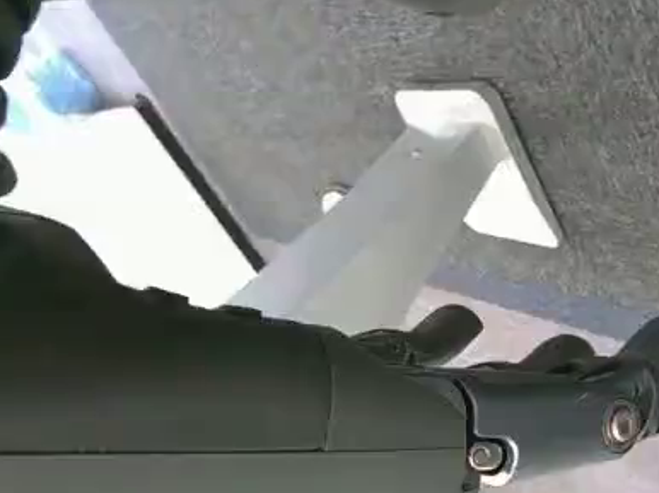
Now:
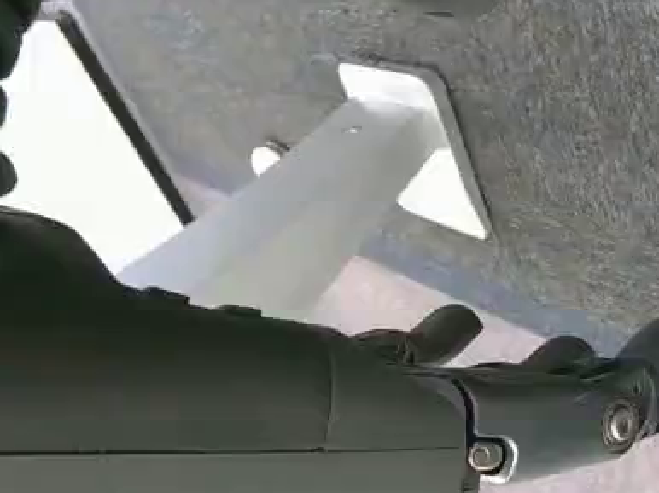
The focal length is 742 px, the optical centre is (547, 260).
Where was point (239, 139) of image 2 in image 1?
[309, 189]
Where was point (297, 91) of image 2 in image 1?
[359, 130]
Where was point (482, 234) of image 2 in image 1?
[554, 243]
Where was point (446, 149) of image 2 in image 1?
[508, 159]
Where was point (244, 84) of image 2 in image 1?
[308, 133]
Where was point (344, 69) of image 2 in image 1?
[400, 97]
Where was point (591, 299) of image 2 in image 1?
out of view
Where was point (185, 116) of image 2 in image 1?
[257, 176]
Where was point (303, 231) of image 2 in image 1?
[377, 255]
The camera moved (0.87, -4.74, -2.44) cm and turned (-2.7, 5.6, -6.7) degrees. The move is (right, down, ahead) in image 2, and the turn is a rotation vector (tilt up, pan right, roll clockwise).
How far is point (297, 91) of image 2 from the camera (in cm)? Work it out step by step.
Same point in image 1: (359, 130)
Lens distortion: small
With the camera's turn undone = (359, 130) rotated by (2.7, -5.6, 6.7) degrees = (297, 63)
Parallax in y = 63 - 91 = -28 px
Pixels from centre = 63 - 260 = -197 px
Depth = (focal length · move down - pixels from centre · move ahead) / parallax = (742 · (-4.74) - (-197) · (-2.44)) / (-28) = (-3517.08 - 480.68) / (-28) = -3997.76 / (-28) = 142.8 cm
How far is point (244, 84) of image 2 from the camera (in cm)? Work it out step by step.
Same point in image 1: (308, 133)
Lens distortion: small
With the camera's turn undone = (308, 133) rotated by (2.7, -5.6, 6.7) degrees = (242, 59)
Parallax in y = 59 - 84 = -25 px
Pixels from centre = 59 - 260 = -201 px
Depth = (focal length · move down - pixels from centre · move ahead) / parallax = (742 · (-4.74) - (-201) · (-2.44)) / (-25) = (-3517.08 - 490.44) / (-25) = -4007.52 / (-25) = 160.3 cm
